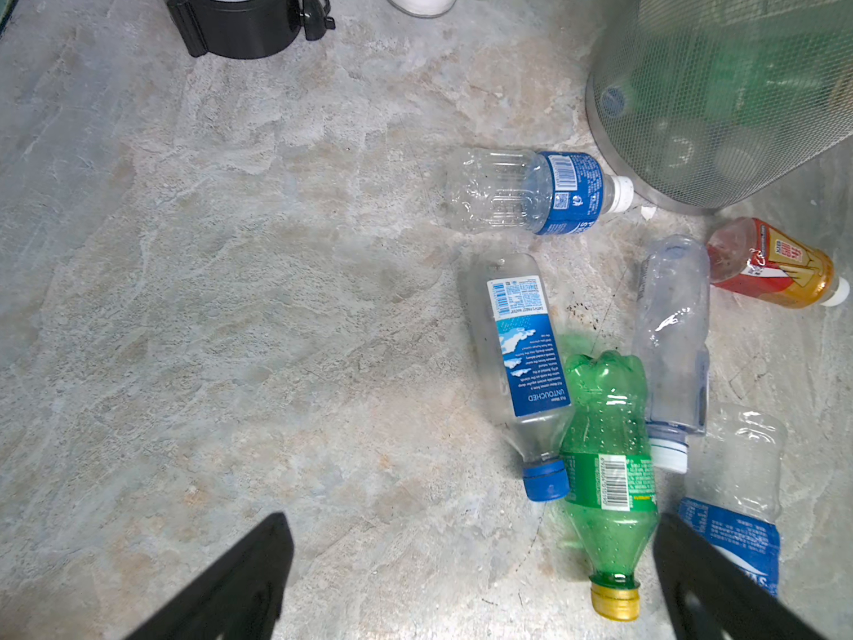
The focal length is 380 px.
(1) Would rotating the camera to the right push the black clock further from the centre of view?
(A) no (B) yes
Solution: (B)
(2) Suppose the frame were flipped horizontally; would the black clock then be leftward of the green bottle near [606, 441]?
(A) yes (B) no
Solution: (B)
